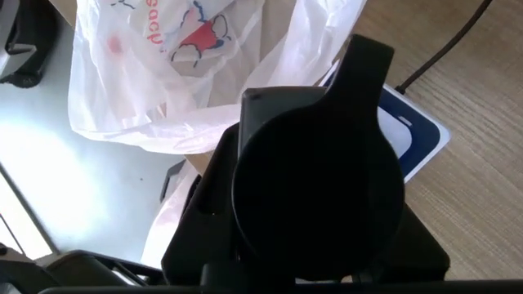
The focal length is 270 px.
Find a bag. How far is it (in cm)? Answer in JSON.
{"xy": [172, 55], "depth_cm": 31.9}
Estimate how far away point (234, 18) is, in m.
0.296
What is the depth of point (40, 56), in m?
1.495
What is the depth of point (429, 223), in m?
0.231
